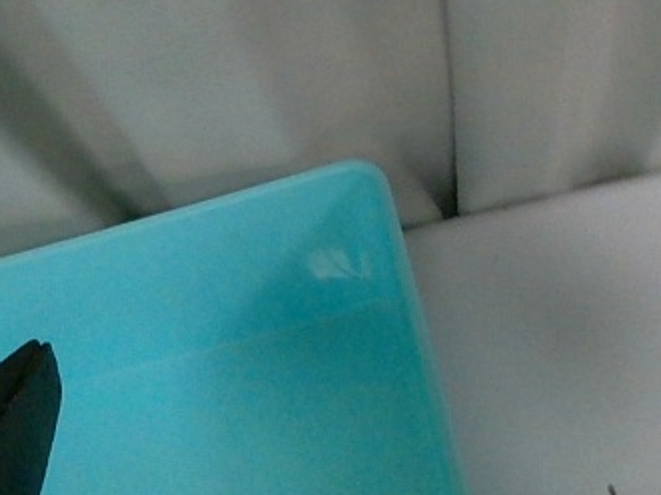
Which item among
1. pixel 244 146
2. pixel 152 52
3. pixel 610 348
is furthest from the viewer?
pixel 610 348

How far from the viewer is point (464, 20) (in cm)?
26.4

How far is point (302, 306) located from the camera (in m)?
0.370

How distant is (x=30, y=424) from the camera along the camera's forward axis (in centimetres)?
9.1

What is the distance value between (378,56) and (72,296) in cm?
15.8

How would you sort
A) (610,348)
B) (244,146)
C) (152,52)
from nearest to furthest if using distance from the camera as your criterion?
(152,52)
(244,146)
(610,348)

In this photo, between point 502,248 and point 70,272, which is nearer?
point 70,272

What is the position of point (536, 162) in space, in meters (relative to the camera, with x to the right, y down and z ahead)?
(0.093, -0.039, 0.362)

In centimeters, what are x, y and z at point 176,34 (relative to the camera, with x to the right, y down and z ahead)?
(-4.9, -6.8, 24.9)

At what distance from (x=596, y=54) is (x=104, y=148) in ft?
0.632

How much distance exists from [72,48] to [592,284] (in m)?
0.251

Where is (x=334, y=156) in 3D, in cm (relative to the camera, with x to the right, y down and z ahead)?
(0.2, -3.9, 33.8)

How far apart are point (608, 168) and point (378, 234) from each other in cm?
14.0

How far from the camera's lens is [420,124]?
0.339 m

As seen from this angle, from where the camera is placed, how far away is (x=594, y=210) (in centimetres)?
39.2

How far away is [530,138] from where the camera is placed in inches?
13.49

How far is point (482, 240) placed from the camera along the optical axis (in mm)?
395

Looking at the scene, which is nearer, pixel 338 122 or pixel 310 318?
pixel 338 122

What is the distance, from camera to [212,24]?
0.810ft

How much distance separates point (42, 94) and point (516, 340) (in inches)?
8.97

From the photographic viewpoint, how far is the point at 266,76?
0.276 metres

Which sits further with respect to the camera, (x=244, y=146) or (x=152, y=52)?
(x=244, y=146)

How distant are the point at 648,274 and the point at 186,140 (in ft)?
0.714
